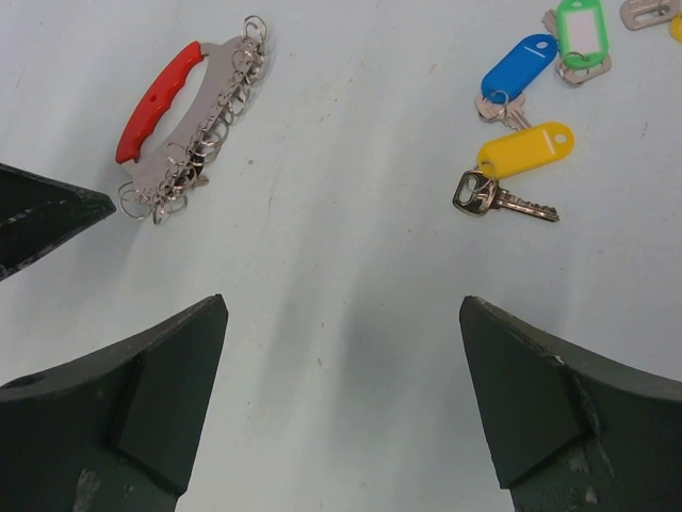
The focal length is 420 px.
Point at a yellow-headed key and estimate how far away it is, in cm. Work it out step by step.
Location: (536, 146)
Edges: (477, 165), (573, 134)
Size in pixels = sqrt((573 - 477)**2 + (165 - 134)**2) = 101 px
Physical size ~ 5.0 cm
Depth = focal length * physical size / size in pixels = 420 * 5.0 / 101 = 20.8 cm
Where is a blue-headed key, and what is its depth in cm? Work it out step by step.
Location: (534, 53)
Edges: (488, 100), (551, 36)
Size in pixels = sqrt((551 - 488)**2 + (100 - 36)**2) = 90 px
Physical size ~ 5.0 cm
Depth = focal length * physical size / size in pixels = 420 * 5.0 / 90 = 23.3 cm
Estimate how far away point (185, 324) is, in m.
0.113
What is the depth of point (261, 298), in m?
0.255
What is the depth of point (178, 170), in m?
0.305
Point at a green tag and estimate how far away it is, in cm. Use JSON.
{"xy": [583, 40], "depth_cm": 22.3}
